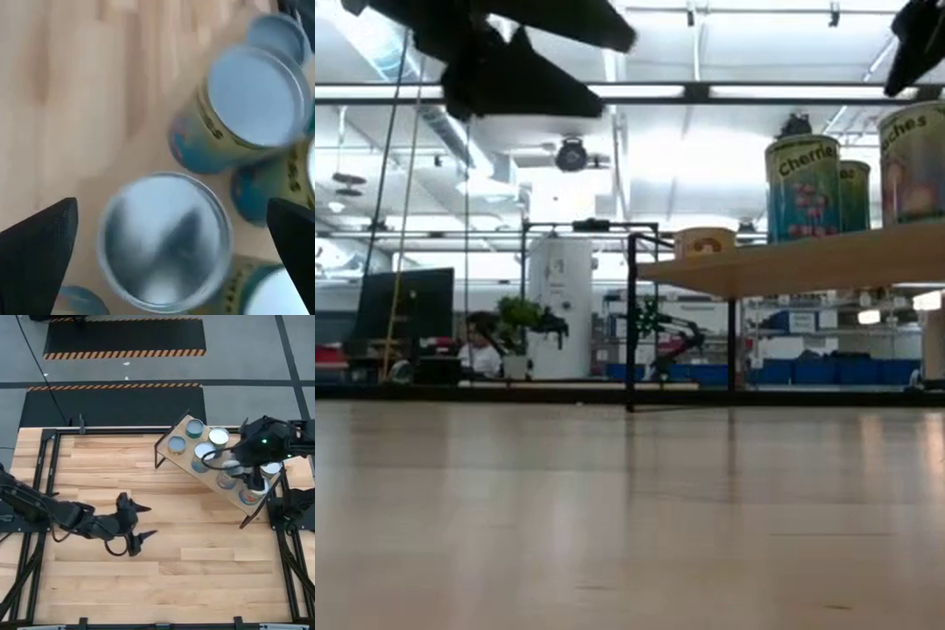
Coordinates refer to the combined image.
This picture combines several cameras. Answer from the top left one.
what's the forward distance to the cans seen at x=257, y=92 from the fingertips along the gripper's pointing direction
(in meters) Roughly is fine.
0.08 m
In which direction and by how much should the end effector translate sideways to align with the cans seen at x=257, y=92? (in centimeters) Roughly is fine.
5 cm right
